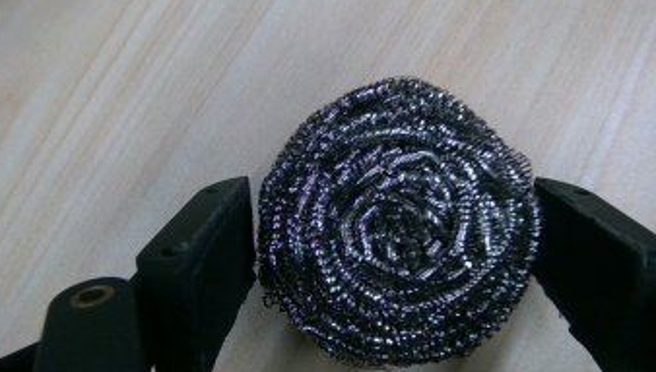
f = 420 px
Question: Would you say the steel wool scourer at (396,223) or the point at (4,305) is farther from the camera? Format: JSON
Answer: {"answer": "point at (4,305)"}

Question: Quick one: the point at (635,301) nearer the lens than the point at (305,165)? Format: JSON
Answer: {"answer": true}

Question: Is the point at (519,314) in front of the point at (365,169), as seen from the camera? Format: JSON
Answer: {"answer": false}

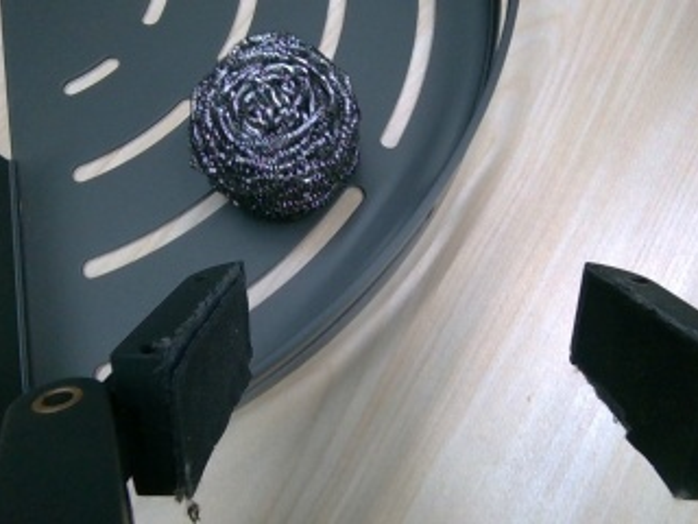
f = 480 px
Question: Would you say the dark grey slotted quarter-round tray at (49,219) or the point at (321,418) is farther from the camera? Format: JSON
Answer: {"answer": "dark grey slotted quarter-round tray at (49,219)"}

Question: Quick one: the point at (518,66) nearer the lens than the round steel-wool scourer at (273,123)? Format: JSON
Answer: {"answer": false}

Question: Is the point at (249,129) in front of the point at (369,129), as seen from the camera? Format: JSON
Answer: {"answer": true}

